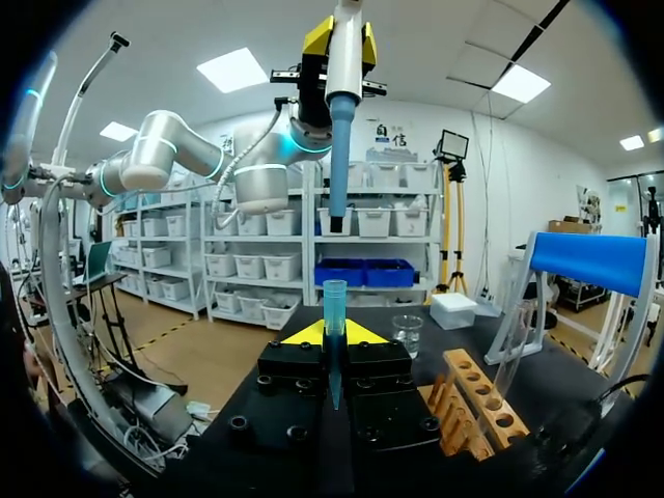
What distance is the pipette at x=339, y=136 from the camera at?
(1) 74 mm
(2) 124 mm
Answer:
2
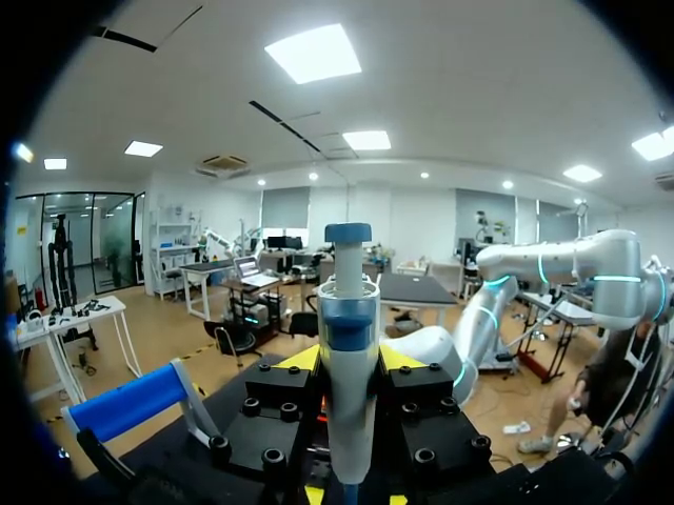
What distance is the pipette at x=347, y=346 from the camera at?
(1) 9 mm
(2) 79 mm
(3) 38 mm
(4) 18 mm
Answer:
2
